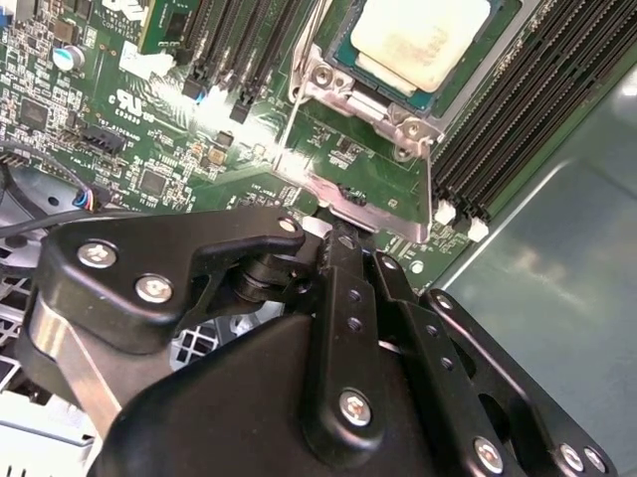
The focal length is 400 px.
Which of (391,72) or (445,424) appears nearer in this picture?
(445,424)

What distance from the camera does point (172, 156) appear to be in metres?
0.189

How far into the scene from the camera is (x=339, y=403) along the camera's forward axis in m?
0.061

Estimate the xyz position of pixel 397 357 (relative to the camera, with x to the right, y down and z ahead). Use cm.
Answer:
(1.9, 2.8, 9.0)

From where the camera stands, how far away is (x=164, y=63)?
14.9 cm

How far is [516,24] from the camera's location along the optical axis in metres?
0.155

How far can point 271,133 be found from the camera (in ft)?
0.598

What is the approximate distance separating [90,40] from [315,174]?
111mm

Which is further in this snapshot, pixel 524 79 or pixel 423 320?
pixel 524 79

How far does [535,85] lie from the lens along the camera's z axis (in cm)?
16.8

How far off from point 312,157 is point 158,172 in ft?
0.249

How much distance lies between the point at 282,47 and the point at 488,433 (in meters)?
0.152

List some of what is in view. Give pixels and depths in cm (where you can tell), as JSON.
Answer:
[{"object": "thin wire lever", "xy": [290, 125]}, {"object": "memory sockets", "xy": [528, 110], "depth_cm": 17.5}, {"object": "cover", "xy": [363, 99], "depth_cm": 16.9}, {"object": "cpu", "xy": [423, 41], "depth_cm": 15.3}]

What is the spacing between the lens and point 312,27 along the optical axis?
0.156 metres

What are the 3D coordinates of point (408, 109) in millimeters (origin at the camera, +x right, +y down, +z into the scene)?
(40, -55, 172)

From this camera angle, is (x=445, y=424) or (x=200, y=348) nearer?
(x=445, y=424)

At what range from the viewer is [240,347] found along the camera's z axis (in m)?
0.072

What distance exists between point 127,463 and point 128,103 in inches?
6.55
